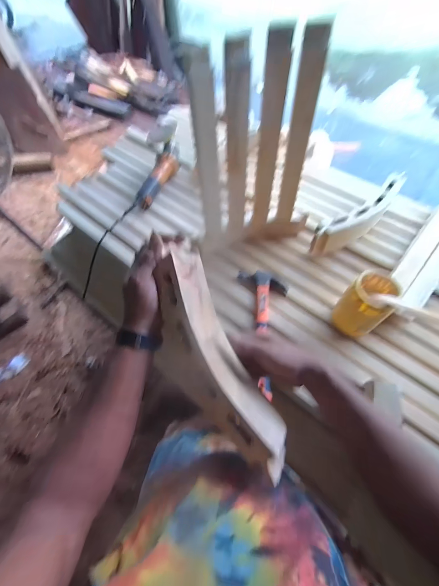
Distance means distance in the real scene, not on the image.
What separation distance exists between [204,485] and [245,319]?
349 millimetres

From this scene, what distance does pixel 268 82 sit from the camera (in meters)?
0.452

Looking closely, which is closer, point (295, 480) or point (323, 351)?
point (295, 480)

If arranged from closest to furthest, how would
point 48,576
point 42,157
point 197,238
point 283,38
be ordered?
point 48,576 → point 283,38 → point 197,238 → point 42,157

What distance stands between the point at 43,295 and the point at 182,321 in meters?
1.854

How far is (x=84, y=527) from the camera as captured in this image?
30.3 centimetres

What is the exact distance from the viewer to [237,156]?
0.531 metres

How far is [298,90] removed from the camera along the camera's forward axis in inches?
18.40

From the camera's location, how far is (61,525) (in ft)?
0.928

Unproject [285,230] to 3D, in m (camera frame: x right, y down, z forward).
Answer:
(0.185, -0.173, 0.727)

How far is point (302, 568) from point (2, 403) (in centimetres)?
177.6

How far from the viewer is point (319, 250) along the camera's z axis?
687 mm

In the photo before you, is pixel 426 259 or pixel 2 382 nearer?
pixel 426 259

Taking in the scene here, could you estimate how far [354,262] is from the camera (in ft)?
2.336

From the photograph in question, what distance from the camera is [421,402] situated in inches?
21.22

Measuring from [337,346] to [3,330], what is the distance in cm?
194.7

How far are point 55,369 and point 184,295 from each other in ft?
5.198

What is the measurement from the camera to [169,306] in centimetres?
36.3

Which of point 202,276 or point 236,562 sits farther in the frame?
point 202,276

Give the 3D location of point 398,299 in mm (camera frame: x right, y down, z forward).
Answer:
(349, 12, 507)

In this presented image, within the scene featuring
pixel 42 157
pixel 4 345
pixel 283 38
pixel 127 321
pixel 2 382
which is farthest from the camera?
pixel 42 157

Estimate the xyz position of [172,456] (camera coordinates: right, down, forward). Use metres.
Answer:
(-0.095, 0.333, 0.530)

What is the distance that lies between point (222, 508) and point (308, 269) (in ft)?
1.838
